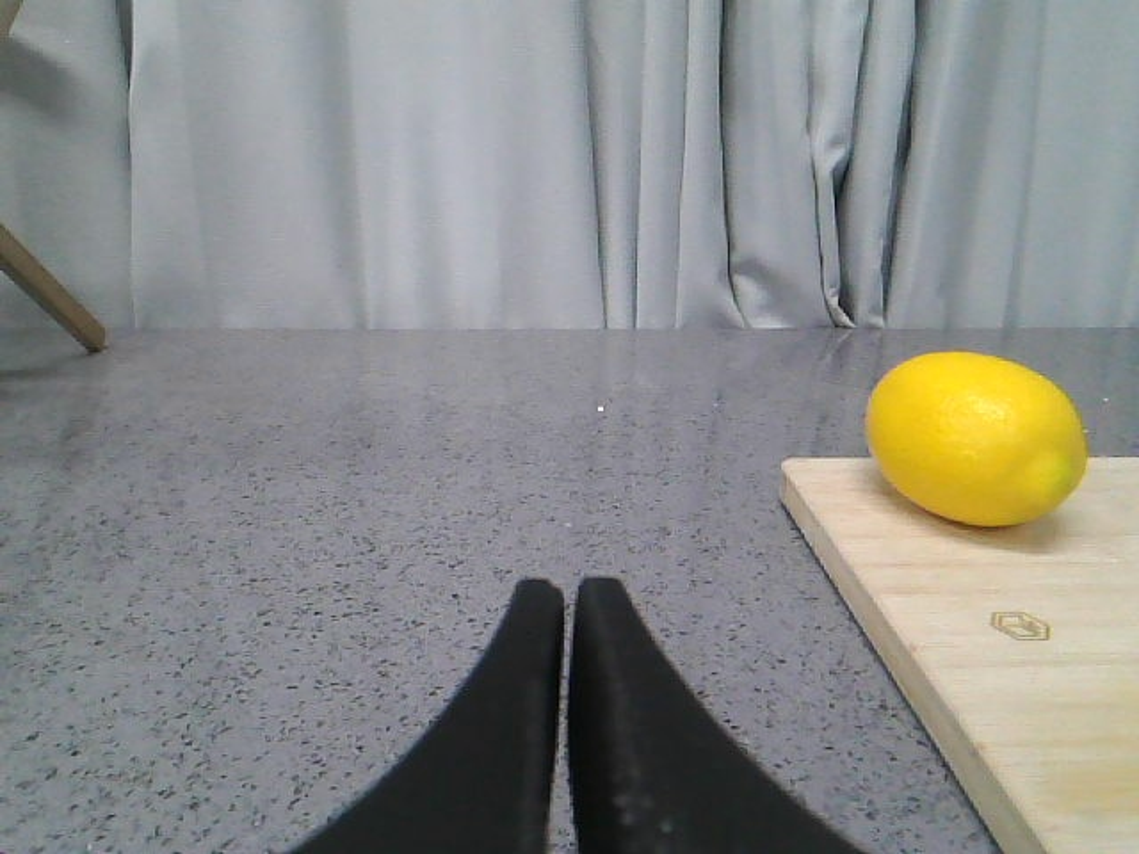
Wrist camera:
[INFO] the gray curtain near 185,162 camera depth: 657mm.
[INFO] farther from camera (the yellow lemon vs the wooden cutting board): The yellow lemon.
